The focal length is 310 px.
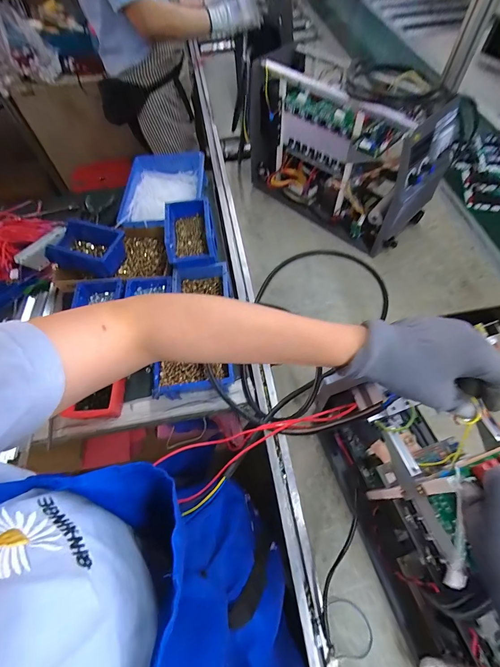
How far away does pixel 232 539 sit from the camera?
1.335ft

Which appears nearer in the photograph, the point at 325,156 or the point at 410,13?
the point at 325,156

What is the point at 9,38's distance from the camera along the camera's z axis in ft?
4.749

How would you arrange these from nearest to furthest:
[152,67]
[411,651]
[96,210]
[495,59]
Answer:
[411,651]
[96,210]
[152,67]
[495,59]

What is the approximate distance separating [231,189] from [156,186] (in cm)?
24.1

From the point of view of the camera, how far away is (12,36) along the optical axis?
1457 mm

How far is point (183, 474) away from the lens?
0.646 metres

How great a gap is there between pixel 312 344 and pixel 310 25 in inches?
74.65

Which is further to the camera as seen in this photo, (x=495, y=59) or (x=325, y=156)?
(x=495, y=59)

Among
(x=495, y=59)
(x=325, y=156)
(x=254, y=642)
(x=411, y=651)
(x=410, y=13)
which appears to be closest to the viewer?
(x=254, y=642)

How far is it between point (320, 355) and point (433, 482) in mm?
203

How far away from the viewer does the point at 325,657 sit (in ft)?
1.491

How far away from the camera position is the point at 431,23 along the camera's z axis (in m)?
1.452

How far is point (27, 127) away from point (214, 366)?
1.734m

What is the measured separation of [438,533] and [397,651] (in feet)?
0.760

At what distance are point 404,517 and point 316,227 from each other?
2.276 ft

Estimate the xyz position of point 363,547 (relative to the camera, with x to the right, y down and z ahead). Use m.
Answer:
(0.187, 0.353, 0.516)

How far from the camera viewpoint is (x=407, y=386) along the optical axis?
0.268 metres

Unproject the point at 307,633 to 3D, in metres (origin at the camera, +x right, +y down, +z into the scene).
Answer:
(0.085, 0.448, 0.466)

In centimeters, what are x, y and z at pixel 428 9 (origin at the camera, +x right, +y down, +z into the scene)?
(86.0, -156.5, 150.8)

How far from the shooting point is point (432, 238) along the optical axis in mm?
821

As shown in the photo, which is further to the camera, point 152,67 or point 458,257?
point 152,67

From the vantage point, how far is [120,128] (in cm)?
126.7
